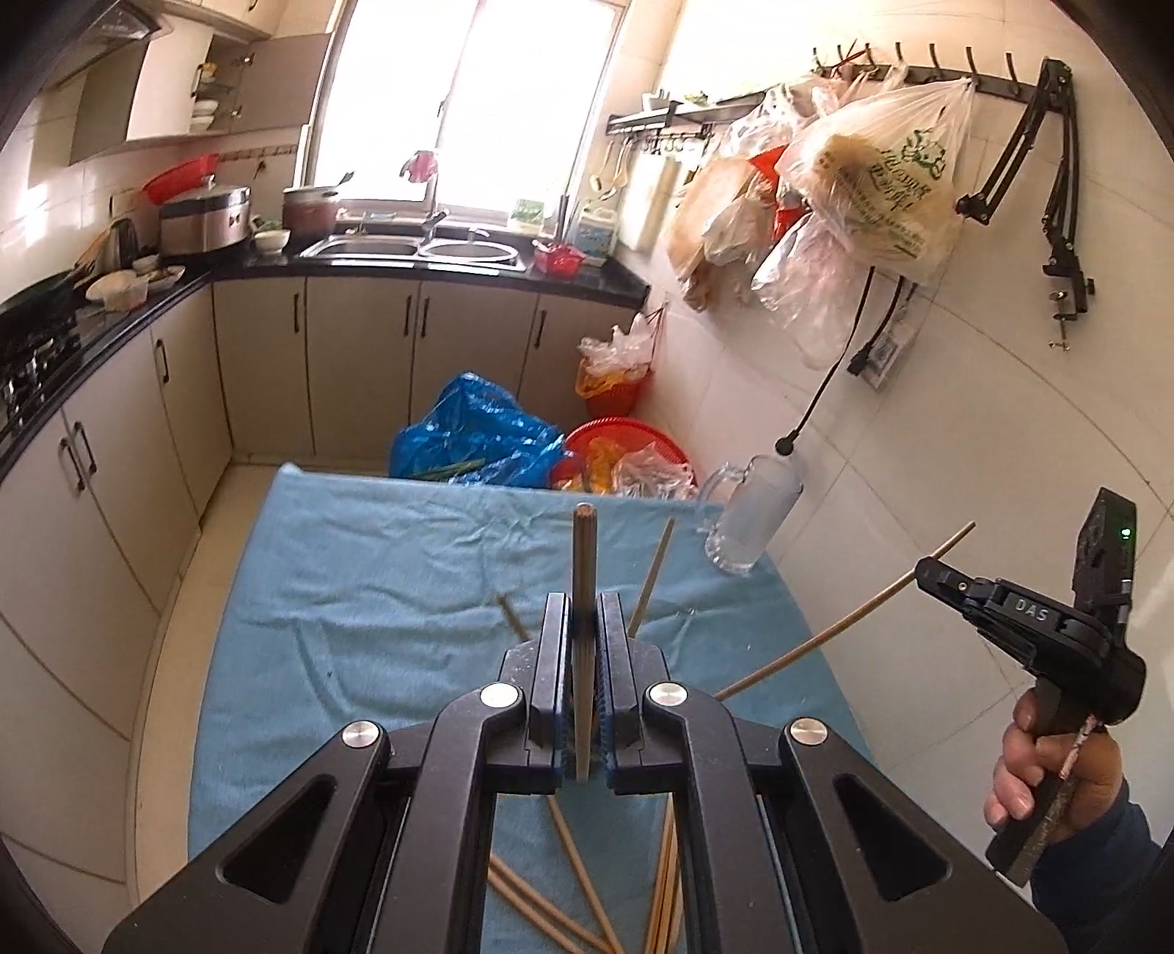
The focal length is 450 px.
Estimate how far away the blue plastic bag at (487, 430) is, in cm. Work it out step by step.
Real size ≈ 28.1 cm
Endpoints: (419, 424), (562, 438)
Apparent size = √((562 - 419)² + (438 - 424)²) = 144 px
Depth = focal length × real size / apparent size = 450 × 28.1 / 144 = 87.8 cm
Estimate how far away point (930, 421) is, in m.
0.50
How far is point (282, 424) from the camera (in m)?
1.36
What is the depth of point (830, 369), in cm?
67.5
